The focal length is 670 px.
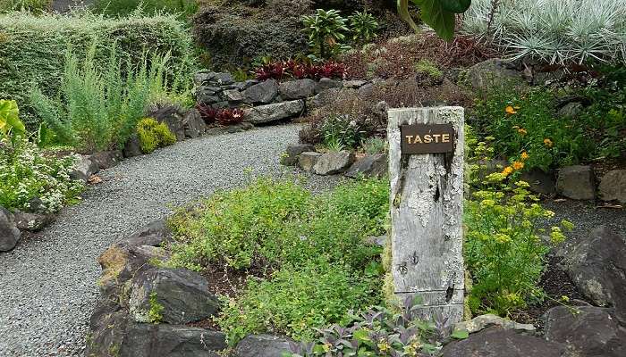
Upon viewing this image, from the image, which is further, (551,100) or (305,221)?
(551,100)

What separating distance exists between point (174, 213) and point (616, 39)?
628cm

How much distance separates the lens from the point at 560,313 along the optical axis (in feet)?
10.3

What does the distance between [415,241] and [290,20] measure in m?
10.9

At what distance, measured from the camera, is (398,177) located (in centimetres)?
312

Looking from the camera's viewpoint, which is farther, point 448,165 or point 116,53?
point 116,53

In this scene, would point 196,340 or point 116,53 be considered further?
point 116,53

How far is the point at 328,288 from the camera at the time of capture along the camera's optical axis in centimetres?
342

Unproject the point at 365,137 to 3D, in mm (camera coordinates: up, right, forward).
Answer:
(481, 618, 7941)

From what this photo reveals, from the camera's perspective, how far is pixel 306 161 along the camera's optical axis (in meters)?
7.49

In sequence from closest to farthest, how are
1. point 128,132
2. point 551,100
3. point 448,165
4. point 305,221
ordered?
point 448,165, point 305,221, point 551,100, point 128,132

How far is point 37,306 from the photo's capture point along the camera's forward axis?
15.5 feet

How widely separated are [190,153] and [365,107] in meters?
2.48

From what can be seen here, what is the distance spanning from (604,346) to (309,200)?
2.45 metres

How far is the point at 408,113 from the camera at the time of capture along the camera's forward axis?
3.03 metres

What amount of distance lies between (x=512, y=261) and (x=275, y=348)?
49.6 inches

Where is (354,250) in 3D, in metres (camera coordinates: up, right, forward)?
(-0.43, 0.25, 3.98)

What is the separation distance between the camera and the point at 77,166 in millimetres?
7602

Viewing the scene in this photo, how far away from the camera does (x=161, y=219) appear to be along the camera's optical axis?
5.55 meters

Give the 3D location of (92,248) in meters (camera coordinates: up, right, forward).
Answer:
(-0.59, -1.86, 5.68)

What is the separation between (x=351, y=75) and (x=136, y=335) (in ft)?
28.0

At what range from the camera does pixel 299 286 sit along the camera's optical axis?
3.53m

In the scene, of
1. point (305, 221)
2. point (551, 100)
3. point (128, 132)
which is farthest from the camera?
point (128, 132)
